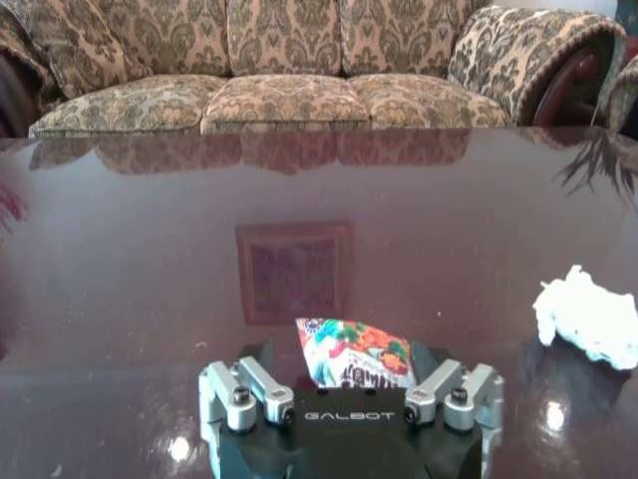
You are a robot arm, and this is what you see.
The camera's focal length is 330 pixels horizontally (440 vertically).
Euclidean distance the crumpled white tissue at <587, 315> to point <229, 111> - 103.4 centimetres
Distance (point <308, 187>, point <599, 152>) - 63.2 centimetres
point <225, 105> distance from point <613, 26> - 129.7 centimetres
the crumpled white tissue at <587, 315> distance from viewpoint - 28.8 centimetres
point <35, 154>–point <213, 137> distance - 34.8 centimetres
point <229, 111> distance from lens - 108.0 centimetres
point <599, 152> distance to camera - 68.3 centimetres
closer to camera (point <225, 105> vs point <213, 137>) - Point <213, 137>
